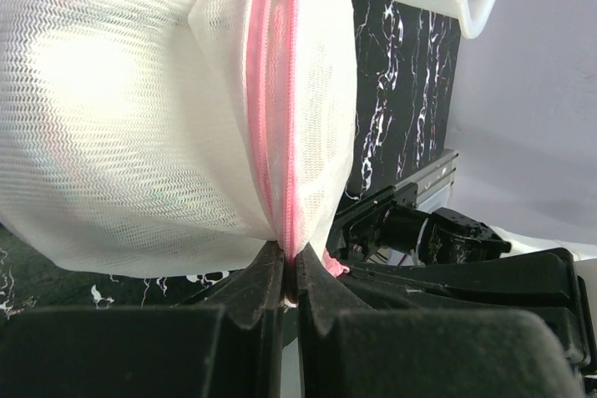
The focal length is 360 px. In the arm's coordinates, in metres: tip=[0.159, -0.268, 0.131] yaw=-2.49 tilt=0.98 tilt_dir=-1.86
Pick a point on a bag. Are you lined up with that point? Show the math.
Bag: pixel (152, 113)
Where the gripper would land if lowered straight down: (140, 185)
Error right in the picture ≈ -0.031 m, after correcting for the viewing angle (in raw pixels, the point is right of the landing spot)
Error up in the picture ≈ 0.053 m
Picture right, in the arm's axes = (cos(yaw), sin(yaw)) = (cos(-2.49), sin(-2.49)) = (-0.795, -0.606)
Picture up, in the arm's axes = (-sin(yaw), cos(yaw)) = (0.606, -0.795)
Move = error right · picture right + error up · picture up = -0.031 · (-0.795, -0.606) + 0.053 · (0.606, -0.795) = (0.057, -0.023) m
New position = tip + move = (0.159, -0.268) + (0.057, -0.023) = (0.216, -0.291) m
Length of the move = √(0.057² + (-0.023)²) = 0.061 m
Lined up (within 0.02 m)? 0.061 ≥ 0.02, so no
